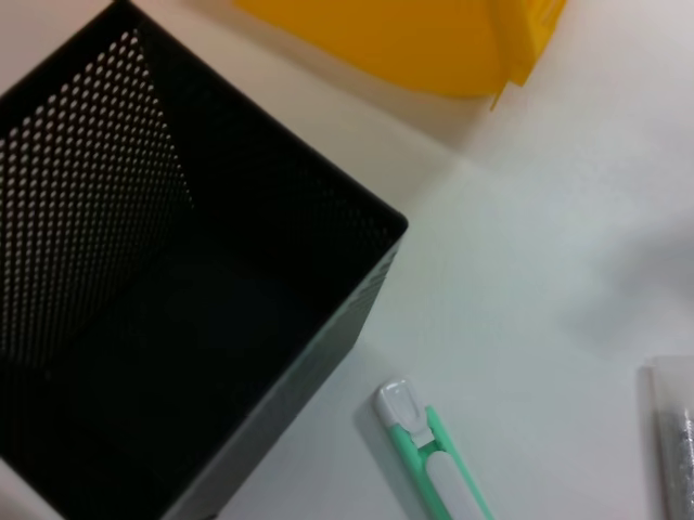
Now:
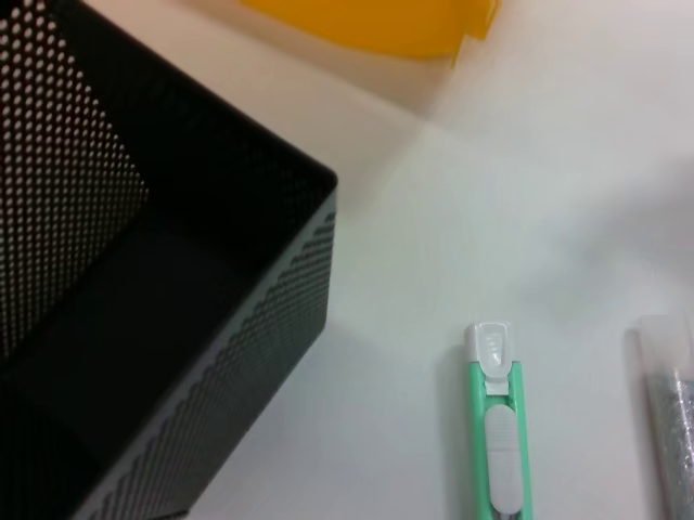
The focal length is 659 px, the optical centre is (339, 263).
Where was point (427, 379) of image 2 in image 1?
[449, 403]
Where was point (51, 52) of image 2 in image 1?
[135, 81]
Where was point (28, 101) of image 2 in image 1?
[109, 124]
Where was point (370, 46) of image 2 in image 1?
[411, 80]
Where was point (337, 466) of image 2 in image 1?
[360, 480]
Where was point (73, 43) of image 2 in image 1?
[154, 74]
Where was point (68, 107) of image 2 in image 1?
[141, 130]
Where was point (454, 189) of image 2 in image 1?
[483, 221]
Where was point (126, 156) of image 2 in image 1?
[182, 174]
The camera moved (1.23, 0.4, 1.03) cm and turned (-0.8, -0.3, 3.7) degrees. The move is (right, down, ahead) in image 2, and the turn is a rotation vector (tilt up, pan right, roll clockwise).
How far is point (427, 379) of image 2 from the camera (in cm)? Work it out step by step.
In image 1: (449, 403)
Lens distortion: small
With the camera's turn undone = (449, 403) rotated by (0.8, 0.3, -3.7) degrees = (461, 386)
Shift in x = 461 - 427 = 34 px
Pixels from centre = 461 - 339 = 122 px
Depth = (focal length * move right - pixels from centre * move ahead) / shift = (659 * 1.23 - 122 * 1.03) / 34 = (810.57 - 125.66) / 34 = 684.91 / 34 = 20.1 cm
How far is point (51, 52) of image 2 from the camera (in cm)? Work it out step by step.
In image 1: (135, 81)
Lens distortion: small
With the camera's turn undone = (135, 81) rotated by (0.8, 0.3, -3.7) degrees = (126, 85)
Shift in x = 126 - 51 = 75 px
Pixels from centre = 126 - 339 = -213 px
Depth = (focal length * move right - pixels from centre * move ahead) / shift = (659 * 1.23 - (-213) * 1.03) / 75 = (810.57 - (-219.39)) / 75 = 1029.96 / 75 = 13.7 cm
